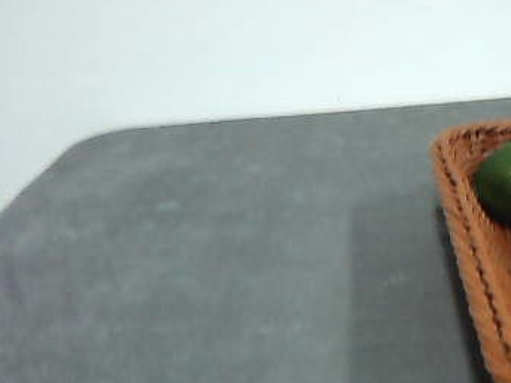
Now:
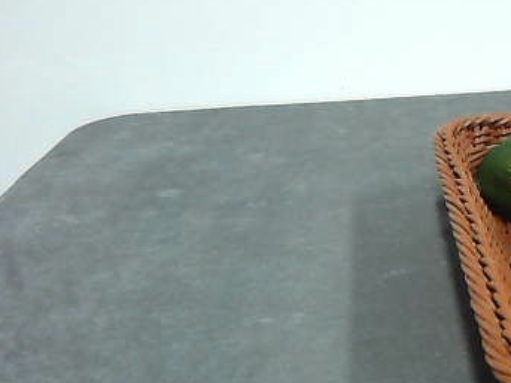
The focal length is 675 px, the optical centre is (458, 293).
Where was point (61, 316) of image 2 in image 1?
[62, 329]
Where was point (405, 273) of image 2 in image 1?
[405, 280]
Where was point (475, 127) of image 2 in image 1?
[472, 135]
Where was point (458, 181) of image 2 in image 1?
[454, 189]
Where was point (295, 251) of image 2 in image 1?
[294, 260]
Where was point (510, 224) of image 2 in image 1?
[508, 230]
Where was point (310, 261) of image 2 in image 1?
[309, 270]
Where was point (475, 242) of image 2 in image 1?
[473, 249]
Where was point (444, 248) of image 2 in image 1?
[443, 255]
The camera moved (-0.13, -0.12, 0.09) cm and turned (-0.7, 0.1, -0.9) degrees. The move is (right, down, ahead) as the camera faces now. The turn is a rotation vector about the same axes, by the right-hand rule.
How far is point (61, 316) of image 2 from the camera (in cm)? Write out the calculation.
Match in image 1: (62, 329)
Lens distortion: small
Corrected for the turn = (62, 329) rotated by (0.7, -0.1, 0.9) degrees = (60, 315)
Parallax in x = 60 − 61 = -1 px, too small to triangulate
Depth ≈ 38.2 cm
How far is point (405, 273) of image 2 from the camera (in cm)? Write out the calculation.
Match in image 1: (405, 280)
Lens distortion: small
Corrected for the turn = (405, 280) rotated by (0.7, -0.1, 0.9) degrees = (404, 271)
Parallax in y = 271 − 273 = -2 px, too small to triangulate
Depth ≈ 41.0 cm
